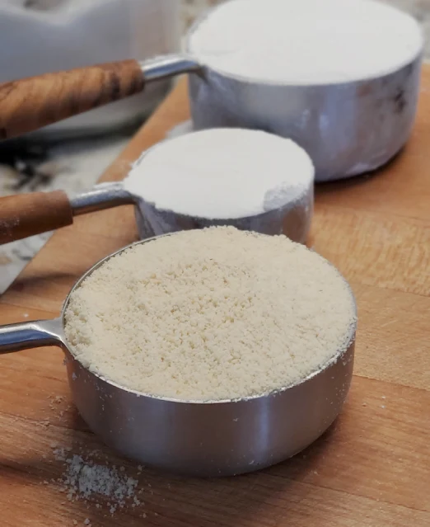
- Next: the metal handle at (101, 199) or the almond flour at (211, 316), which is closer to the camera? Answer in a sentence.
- Measured from the camera, the closer of the metal handle at (101, 199) and the almond flour at (211, 316) is the almond flour.
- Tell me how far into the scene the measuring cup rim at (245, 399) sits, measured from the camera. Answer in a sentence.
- Seen from the camera, the measuring cup rim at (245, 399) lies at a depth of 10.4 in.
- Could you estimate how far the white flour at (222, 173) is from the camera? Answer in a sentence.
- From the viewpoint of this photo, the white flour at (222, 173) is 14.1 in away.
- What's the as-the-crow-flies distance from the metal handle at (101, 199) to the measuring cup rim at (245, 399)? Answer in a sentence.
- From the metal handle at (101, 199) to the measuring cup rim at (245, 399) it is 4.6 in.
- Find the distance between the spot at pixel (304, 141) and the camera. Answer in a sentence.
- By my estimate, the spot at pixel (304, 141) is 15.3 in from the camera.
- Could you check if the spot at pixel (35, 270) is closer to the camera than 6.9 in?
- No.
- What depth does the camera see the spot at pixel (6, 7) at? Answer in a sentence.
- The spot at pixel (6, 7) has a depth from the camera of 16.4 in.
